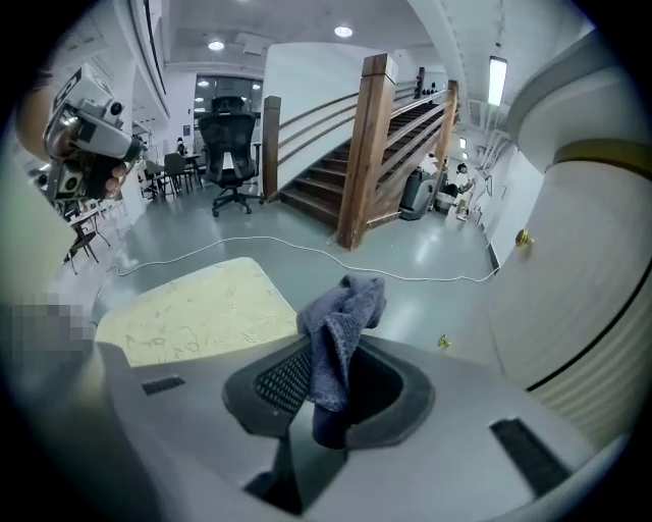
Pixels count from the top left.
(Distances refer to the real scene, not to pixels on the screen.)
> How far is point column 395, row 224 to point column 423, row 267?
Roughly 812 millimetres.
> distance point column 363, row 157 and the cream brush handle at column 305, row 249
I don't see any cream brush handle in this image.
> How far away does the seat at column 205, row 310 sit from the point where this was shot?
Roughly 172 millimetres.
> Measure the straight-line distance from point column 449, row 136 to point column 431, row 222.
Roughly 1394 millimetres.
